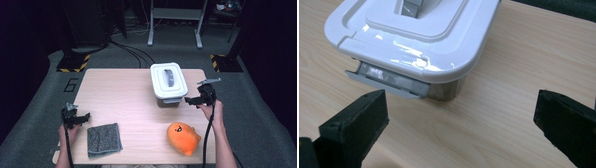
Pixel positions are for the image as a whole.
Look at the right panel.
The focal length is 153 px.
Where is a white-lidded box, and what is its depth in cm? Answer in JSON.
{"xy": [414, 38], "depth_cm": 15.3}
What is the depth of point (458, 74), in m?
0.135
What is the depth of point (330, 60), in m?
0.312
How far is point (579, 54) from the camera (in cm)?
28.7
